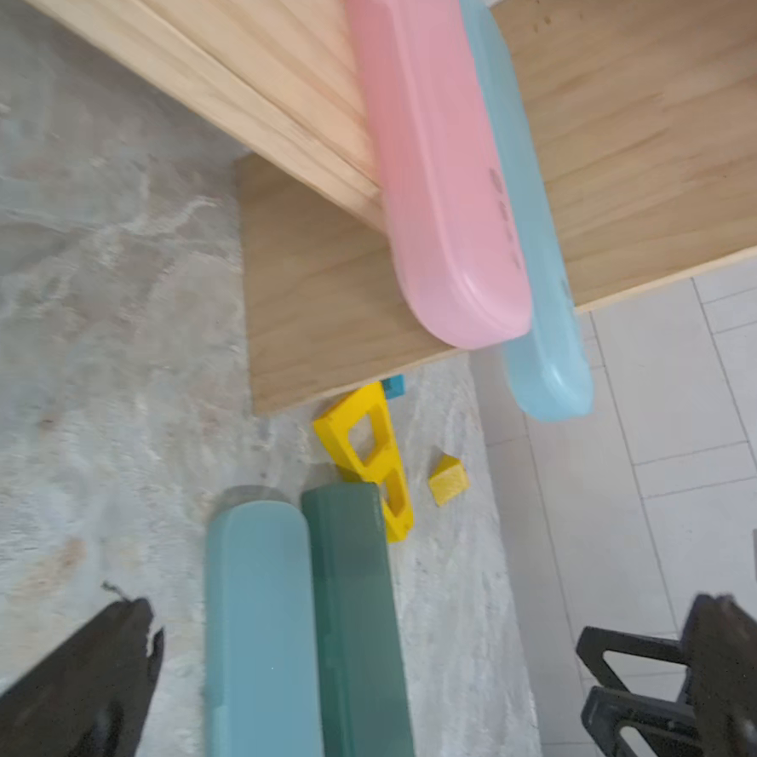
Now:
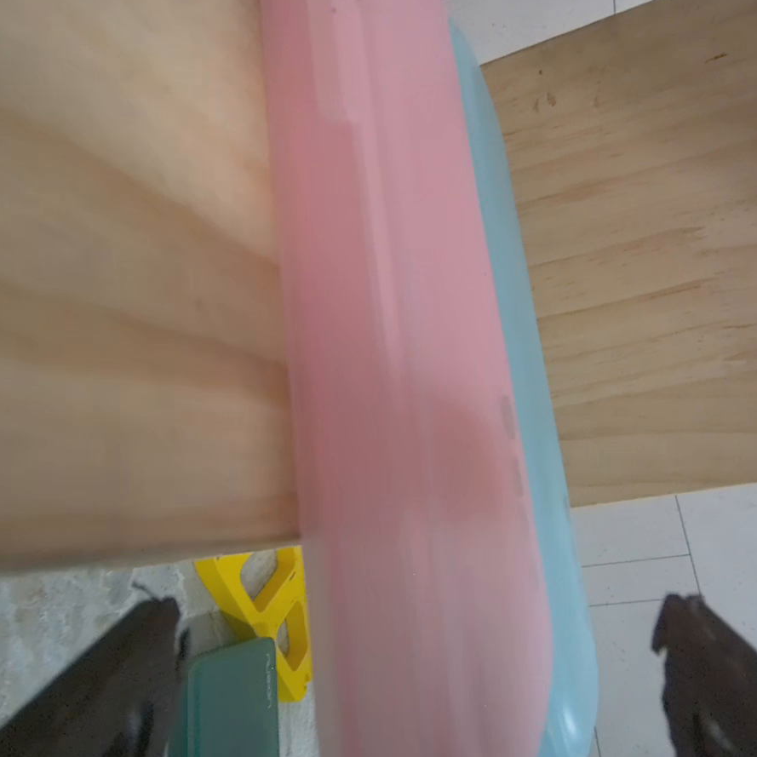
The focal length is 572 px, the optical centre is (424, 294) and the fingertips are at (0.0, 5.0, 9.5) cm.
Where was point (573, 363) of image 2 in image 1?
[573, 207]
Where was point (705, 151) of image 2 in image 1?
[662, 36]
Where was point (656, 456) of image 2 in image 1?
[634, 260]
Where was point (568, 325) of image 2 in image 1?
[567, 182]
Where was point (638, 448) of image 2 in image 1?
[621, 257]
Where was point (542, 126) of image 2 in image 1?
[541, 41]
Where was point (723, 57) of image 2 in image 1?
out of view
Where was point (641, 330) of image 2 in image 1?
[620, 174]
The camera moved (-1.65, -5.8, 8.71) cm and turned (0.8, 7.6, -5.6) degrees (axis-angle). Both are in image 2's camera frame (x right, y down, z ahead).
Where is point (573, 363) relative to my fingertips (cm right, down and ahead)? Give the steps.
Match in image 1: (573, 207)
Lens distortion: small, but non-square pixels can throw off triangulation
Estimated depth ≈ 23.2 cm
Right of the camera ≈ 6.0 cm
Down from the camera ≈ 2.6 cm
Offset = (right, down, depth) - fingertips = (6.0, 2.6, 23.2) - (0.0, 5.0, 9.5) = (6.0, -2.4, 13.7) cm
Between the fingers? no
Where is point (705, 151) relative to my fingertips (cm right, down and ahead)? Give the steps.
Match in image 1: (662, 36)
Lens distortion: small
Corrected for the turn = (662, 36) rotated by (-0.8, -7.6, 5.6) degrees = (598, 77)
Disparity in x = 598 - 705 = -107 px
Pixels from centre = 598 - 424 = 174 px
Depth = (focal length * move right - pixels from centre * move ahead) / disparity = (572 * (-1.65) - 174 * 8.71) / (-107) = (-943.8 - 1515.54) / (-107) = -2459.34 / (-107) = 23.0 cm
Right of the camera ≈ 11.3 cm
Down from the camera ≈ -5.4 cm
Offset = (right, down, depth) - fingertips = (11.3, -5.4, 23.0) - (0.0, 5.0, 9.5) = (11.3, -10.4, 13.5) cm
Between the fingers? no
